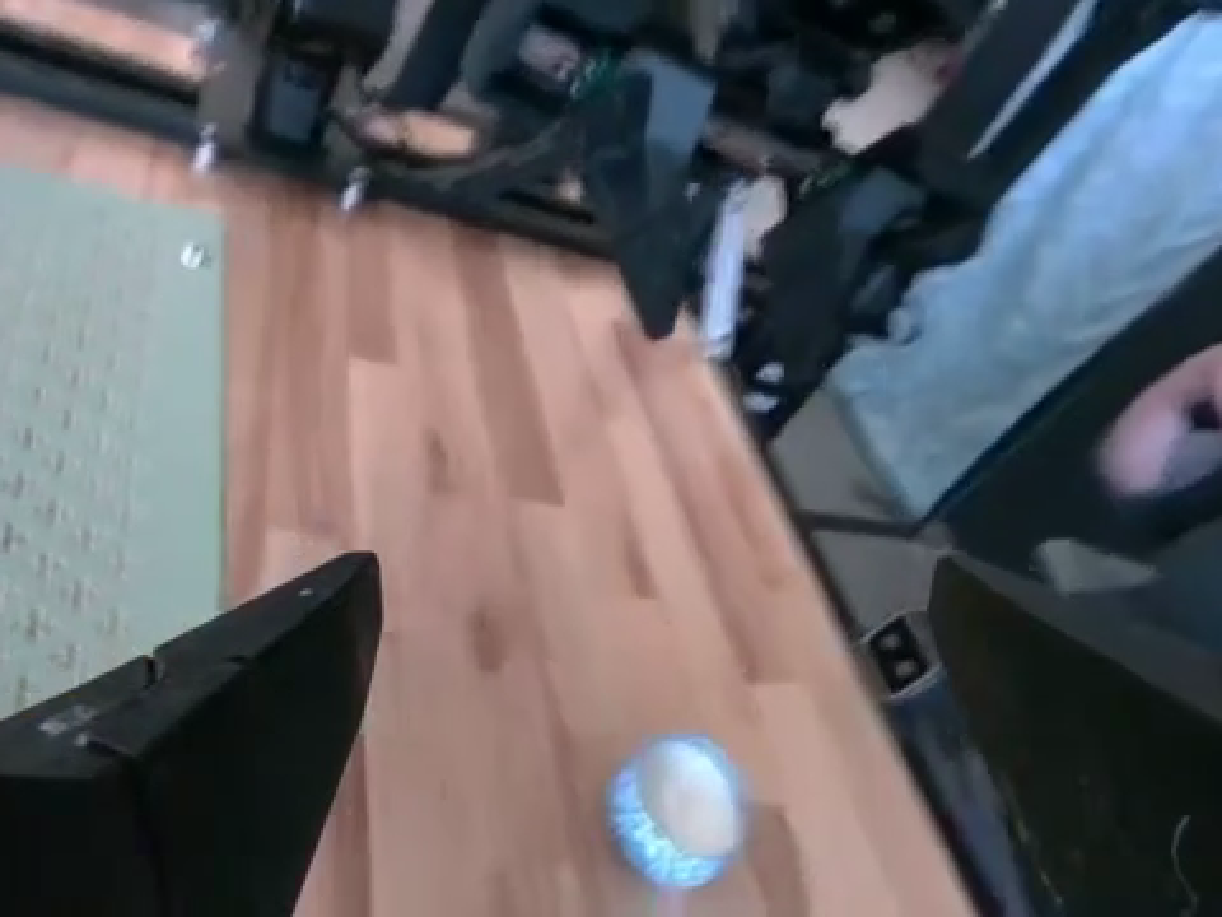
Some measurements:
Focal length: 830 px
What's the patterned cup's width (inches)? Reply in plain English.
Width-wise, the patterned cup comes in at 2.3 in.
